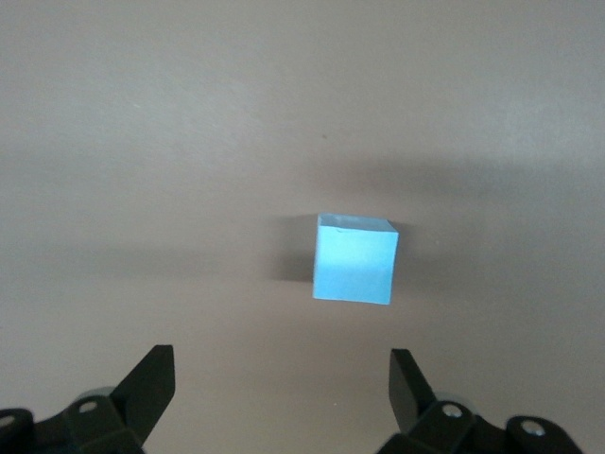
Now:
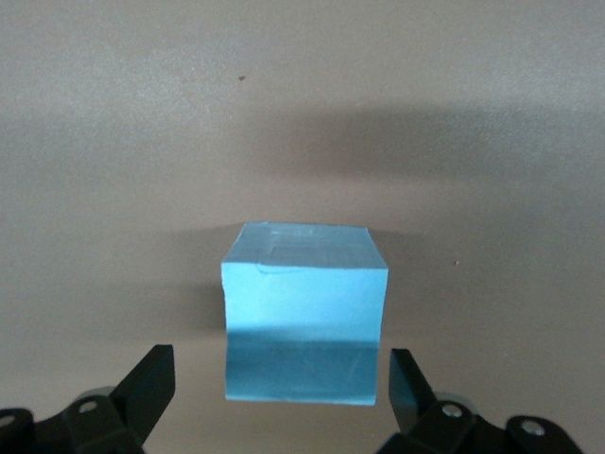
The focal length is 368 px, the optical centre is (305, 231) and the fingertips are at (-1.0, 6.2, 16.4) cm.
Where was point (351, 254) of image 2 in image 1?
[379, 227]
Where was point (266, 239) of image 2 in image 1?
[334, 220]
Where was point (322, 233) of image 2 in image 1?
[362, 219]
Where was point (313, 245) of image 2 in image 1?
[359, 223]
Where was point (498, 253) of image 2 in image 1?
[461, 238]
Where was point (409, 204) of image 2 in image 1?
[410, 208]
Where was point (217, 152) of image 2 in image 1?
[307, 175]
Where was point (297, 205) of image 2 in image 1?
[348, 205]
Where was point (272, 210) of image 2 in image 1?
[334, 207]
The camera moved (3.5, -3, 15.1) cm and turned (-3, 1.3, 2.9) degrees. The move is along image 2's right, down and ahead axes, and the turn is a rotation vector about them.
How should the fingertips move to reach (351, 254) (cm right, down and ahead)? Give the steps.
Match in image 1: (379, 227)
Lens distortion: small
Without the rotation = (379, 227) rotated by (3, -1.3, -2.9) degrees = (370, 204)
Parallax in y = 204 - 254 = -50 px
Pixels from centre = 204 - 231 = -27 px
Depth = (focal length * move down - pixels from centre * move ahead) / parallax = (368 * (-3) - (-27) * 15.1) / (-50) = (-1104 - (-407.7)) / (-50) = -696.3 / (-50) = 13.9 cm
Right of the camera = (x - centre x) * depth / focal length = (351 - 305) * 13.9 / 368 = 1.7 cm
Down from the camera = (y - centre y) * depth / focal length = (254 - 231) * 13.9 / 368 = 0.9 cm
From the fingertips = (right, down, depth) - fingertips = (1.7, 0.9, 13.9) - (-1.0, 6.2, 16.4) = (2.7, -5.3, -2.5) cm
Between the fingers? no
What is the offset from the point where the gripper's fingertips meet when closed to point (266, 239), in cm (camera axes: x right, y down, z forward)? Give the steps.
Match in image 1: (334, 220)
Lens distortion: small
Without the rotation = (334, 220) rotated by (3, -1.3, -2.9) degrees = (325, 199)
Parallax in x = 325 - 266 = 59 px
Pixels from centre = 325 - 305 = 20 px
Depth = (focal length * move right - pixels from centre * move ahead) / parallax = (368 * 3.5 - 20 * 15.1) / 59 = (1288 - 302) / 59 = 986 / 59 = 16.7 cm
Right of the camera = (x - centre x) * depth / focal length = (266 - 305) * 16.7 / 368 = -1.8 cm
Down from the camera = (y - centre y) * depth / focal length = (239 - 231) * 16.7 / 368 = 0.4 cm
From the fingertips = (right, down, depth) - fingertips = (-1.8, 0.4, 16.7) - (-1.0, 6.2, 16.4) = (-0.8, -5.8, 0.3) cm
Between the fingers? no
